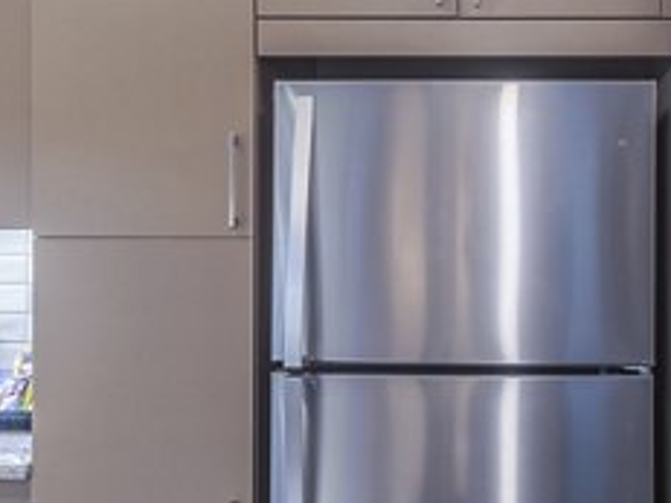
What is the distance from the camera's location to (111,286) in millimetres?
2180

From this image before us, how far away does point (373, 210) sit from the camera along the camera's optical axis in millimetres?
2004

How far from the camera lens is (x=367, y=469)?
2.01m

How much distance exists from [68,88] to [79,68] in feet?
0.16

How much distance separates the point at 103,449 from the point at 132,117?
26.7 inches

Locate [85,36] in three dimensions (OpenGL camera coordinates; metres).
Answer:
(-0.50, 0.44, -2.18)

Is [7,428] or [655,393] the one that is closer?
[655,393]

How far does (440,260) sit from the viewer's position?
1982 mm

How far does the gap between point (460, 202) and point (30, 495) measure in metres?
1.06

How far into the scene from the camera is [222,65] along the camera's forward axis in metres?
2.15

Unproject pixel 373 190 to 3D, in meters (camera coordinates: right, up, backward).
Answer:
(0.08, 0.12, -2.00)

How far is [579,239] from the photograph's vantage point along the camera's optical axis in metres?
1.94

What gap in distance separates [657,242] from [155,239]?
3.44 ft

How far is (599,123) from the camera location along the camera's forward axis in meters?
1.93

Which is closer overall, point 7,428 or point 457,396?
point 457,396

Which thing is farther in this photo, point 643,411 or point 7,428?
point 7,428

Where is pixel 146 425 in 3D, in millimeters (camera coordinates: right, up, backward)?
(-375, -355, -2167)

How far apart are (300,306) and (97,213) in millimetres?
481

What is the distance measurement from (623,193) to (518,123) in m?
0.25

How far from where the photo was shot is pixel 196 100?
216cm

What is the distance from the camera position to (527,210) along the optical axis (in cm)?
195
